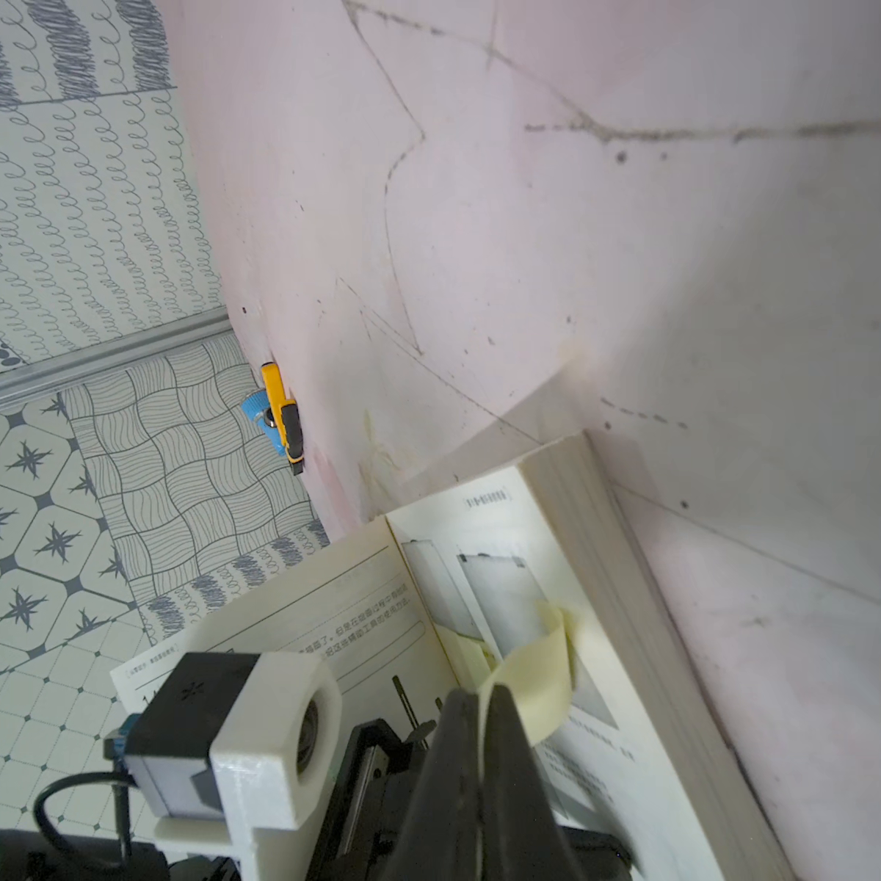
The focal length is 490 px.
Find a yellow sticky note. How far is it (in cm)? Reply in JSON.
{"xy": [537, 670], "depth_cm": 12.3}
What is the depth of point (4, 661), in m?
0.607
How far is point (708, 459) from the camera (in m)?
0.090
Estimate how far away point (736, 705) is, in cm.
10.8
